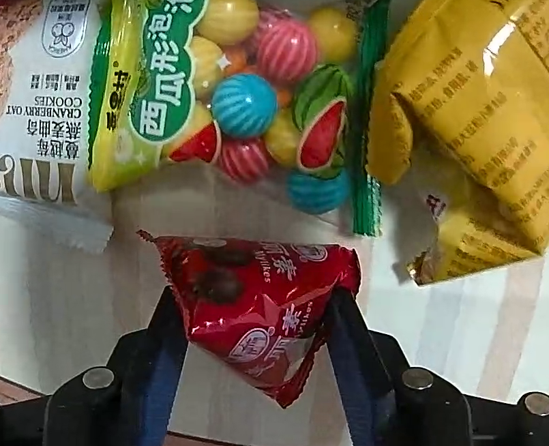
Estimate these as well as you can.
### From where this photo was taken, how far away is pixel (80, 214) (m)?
0.140

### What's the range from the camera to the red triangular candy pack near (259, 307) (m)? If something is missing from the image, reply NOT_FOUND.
0.095

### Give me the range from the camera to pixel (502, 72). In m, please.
0.079

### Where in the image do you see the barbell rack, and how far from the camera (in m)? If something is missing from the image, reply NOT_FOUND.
NOT_FOUND

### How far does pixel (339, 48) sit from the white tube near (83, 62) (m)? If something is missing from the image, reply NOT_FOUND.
NOT_FOUND

